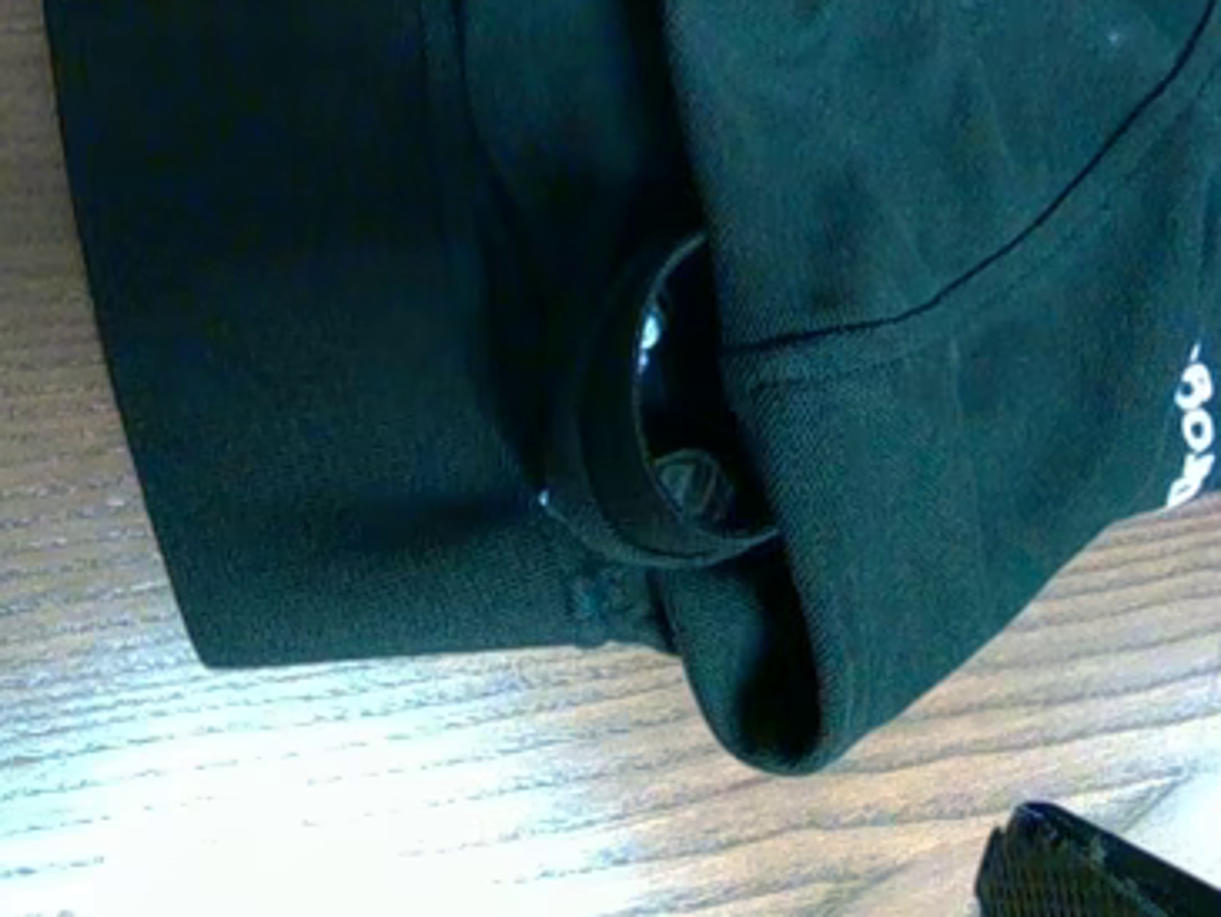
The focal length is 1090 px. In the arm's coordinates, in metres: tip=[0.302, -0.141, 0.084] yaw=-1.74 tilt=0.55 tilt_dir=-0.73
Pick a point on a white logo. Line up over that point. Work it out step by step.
White logo: at (1192, 396)
Spot straight below the gripper: (296, 678)
Offset right in the picture: about 0.177 m
Offset up in the picture: about 0.053 m
Picture right, in the arm's axes = (cos(yaw), sin(yaw)) = (cos(-1.74), sin(-1.74)) = (-0.168, -0.986)
Picture up, in the arm's axes = (-sin(yaw), cos(yaw)) = (0.986, -0.168)
Move = offset right * picture right + offset up * picture up = 0.177 * (-0.168, -0.986) + 0.053 * (0.986, -0.168) = (0.023, -0.183) m
Goal = tip + move = (0.302, -0.141) + (0.023, -0.183) = (0.325, -0.324) m
Length of the move = sqrt(0.023^2 + (-0.183)^2) = 0.184 m
Already lined up (within 0.02 m)? 0.184 >= 0.02, so no
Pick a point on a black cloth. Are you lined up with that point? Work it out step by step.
Black cloth: at (1082, 138)
Spot straight below the gripper: (296, 678)
Offset right in the picture: about 0.150 m
Offset up in the picture: about 0.103 m
Picture right, in the arm's axes = (cos(yaw), sin(yaw)) = (cos(-1.74), sin(-1.74)) = (-0.168, -0.986)
Picture up, in the arm's axes = (-sin(yaw), cos(yaw)) = (0.986, -0.168)
Move = offset right * picture right + offset up * picture up = 0.150 * (-0.168, -0.986) + 0.103 * (0.986, -0.168) = (0.076, -0.165) m
Goal = tip + move = (0.302, -0.141) + (0.076, -0.165) = (0.378, -0.306) m
Length of the move = sqrt(0.076^2 + (-0.165)^2) = 0.182 m
Lined up (within 0.02 m)? 0.182 >= 0.02, so no
